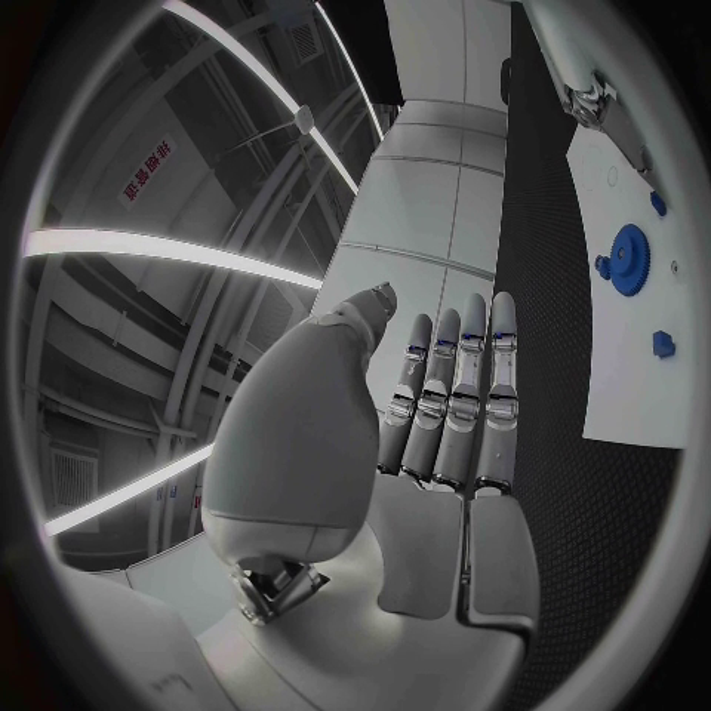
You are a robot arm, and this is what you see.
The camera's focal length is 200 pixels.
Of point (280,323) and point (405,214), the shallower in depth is point (405,214).
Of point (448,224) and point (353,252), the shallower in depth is point (448,224).
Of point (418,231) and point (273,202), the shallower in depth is point (418,231).
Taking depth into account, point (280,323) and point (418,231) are 7.3 feet apart.
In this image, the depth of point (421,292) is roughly 3.7 feet.
